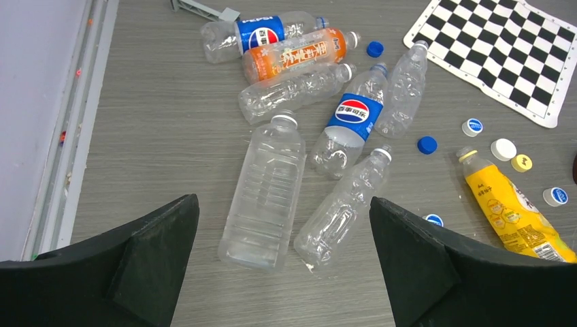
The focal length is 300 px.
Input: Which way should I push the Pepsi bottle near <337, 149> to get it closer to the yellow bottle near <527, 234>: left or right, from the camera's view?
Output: right
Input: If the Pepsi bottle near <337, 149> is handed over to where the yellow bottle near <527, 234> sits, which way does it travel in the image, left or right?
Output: right
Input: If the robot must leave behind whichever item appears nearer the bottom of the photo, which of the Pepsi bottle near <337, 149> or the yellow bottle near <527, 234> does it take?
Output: the Pepsi bottle
